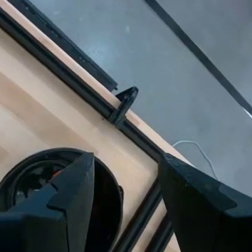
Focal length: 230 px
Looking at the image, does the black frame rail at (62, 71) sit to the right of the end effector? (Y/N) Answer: N.
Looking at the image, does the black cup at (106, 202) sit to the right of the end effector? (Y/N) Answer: N.
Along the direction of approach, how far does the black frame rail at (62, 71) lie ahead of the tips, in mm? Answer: 285 mm ahead.
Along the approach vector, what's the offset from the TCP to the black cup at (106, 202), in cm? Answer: The black cup at (106, 202) is 15.0 cm ahead.
